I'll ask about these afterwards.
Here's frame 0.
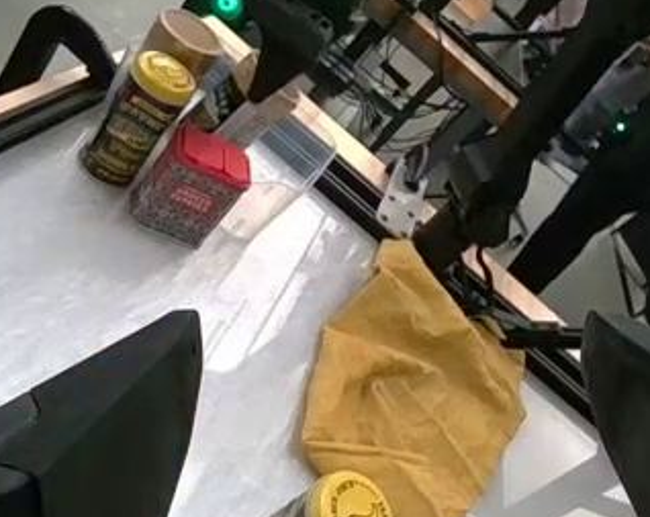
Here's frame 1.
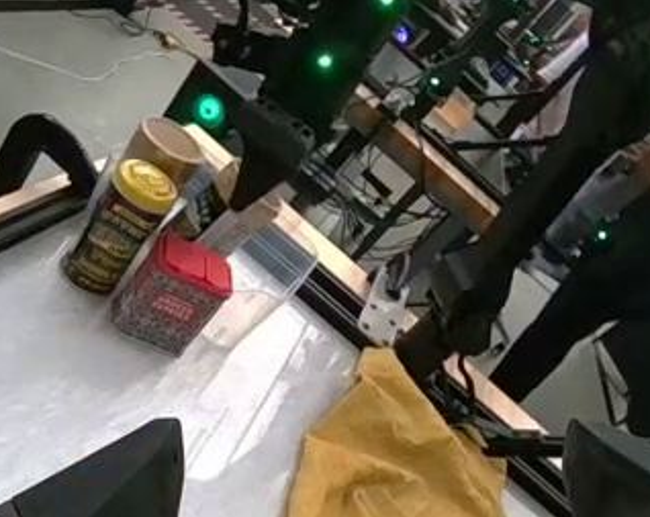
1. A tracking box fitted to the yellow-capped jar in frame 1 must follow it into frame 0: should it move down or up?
up
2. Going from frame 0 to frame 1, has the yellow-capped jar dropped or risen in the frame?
dropped
